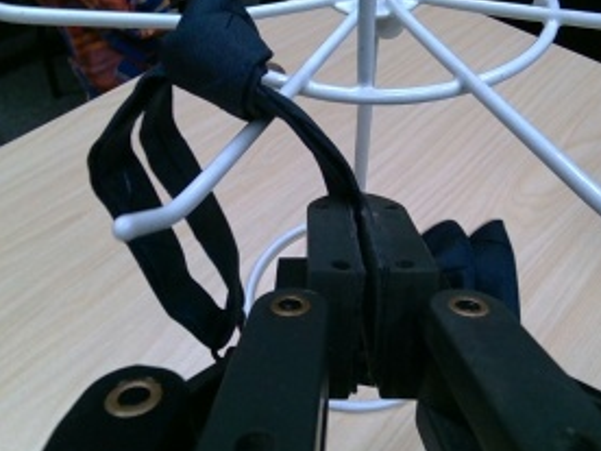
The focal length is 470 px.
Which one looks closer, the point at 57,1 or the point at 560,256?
the point at 560,256

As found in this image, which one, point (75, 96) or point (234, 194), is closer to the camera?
point (234, 194)

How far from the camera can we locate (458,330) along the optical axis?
0.07m

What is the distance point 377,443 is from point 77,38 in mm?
970

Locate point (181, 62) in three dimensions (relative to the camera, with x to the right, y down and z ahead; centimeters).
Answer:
(-2.4, -3.4, 9.9)

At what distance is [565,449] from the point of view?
1.93 inches

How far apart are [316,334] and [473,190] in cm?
32.3

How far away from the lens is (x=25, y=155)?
15.67 inches

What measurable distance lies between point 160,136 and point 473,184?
0.30 m

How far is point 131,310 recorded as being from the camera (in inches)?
12.02

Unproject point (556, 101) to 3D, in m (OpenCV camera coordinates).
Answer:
(0.236, -0.114, 0.427)

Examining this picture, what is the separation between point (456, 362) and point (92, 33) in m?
1.05

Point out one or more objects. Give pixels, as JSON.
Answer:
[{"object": "dark blue fabric band", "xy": [218, 44]}]

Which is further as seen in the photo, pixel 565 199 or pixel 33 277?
pixel 565 199

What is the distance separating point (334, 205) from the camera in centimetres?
11.5

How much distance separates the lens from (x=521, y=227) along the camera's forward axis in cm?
33.7

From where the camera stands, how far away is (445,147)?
0.39 metres

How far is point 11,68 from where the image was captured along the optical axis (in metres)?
1.58
